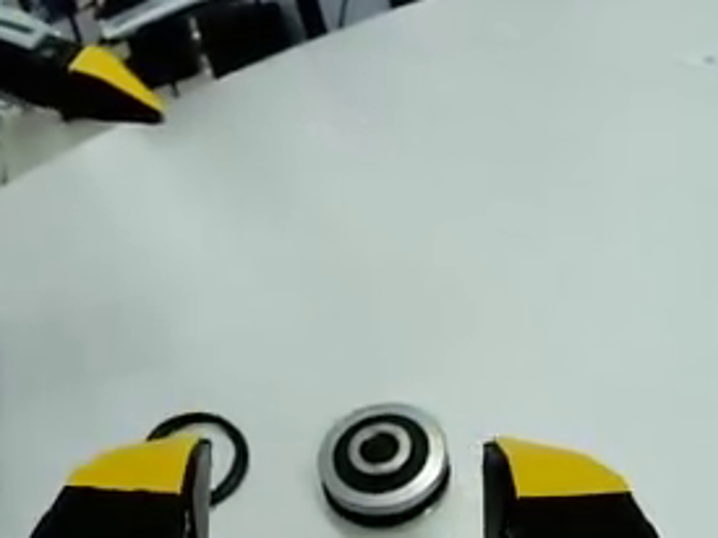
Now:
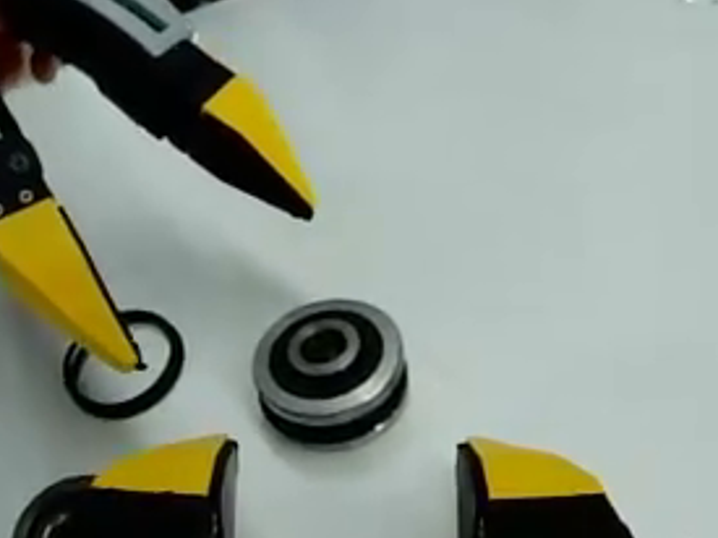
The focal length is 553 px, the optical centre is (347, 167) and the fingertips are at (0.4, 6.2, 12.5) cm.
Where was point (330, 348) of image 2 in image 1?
[385, 450]
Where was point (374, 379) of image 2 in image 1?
[424, 474]
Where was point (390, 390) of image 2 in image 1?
[437, 482]
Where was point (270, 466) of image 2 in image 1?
out of view
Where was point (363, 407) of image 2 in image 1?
[415, 498]
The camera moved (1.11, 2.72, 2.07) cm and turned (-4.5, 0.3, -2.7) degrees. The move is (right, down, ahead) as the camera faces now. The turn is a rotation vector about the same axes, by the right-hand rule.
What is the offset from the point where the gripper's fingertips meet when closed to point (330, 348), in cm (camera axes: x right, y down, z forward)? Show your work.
Same point in image 1: (385, 450)
Lens distortion: too large to triangulate
Depth ≈ 14.3 cm
Right of the camera ≈ -0.5 cm
Down from the camera ≈ 4.9 cm
From the fingertips = (right, down, depth) − fingertips = (-0.5, 4.9, 14.3) − (0.4, 6.2, 12.5) = (-0.9, -1.3, 1.8) cm
Between the fingers? no
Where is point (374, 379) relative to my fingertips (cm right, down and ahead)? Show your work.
Same point in image 1: (424, 474)
Lens distortion: too large to triangulate
Depth ≈ 13.2 cm
Right of the camera ≈ 0.7 cm
Down from the camera ≈ 5.4 cm
From the fingertips = (right, down, depth) − fingertips = (0.7, 5.4, 13.2) − (0.4, 6.2, 12.5) = (0.3, -0.8, 0.7) cm
Between the fingers? maybe
